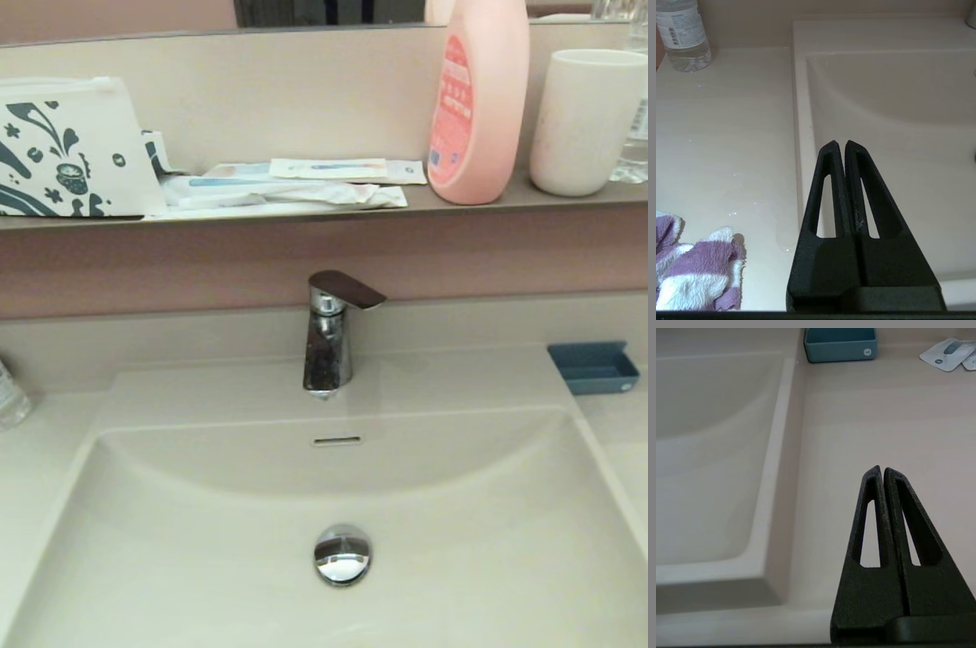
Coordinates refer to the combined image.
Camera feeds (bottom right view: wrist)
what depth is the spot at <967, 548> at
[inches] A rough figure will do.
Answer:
10in
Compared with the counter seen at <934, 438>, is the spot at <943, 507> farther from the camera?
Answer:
no
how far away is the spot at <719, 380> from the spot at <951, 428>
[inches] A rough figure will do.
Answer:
13in
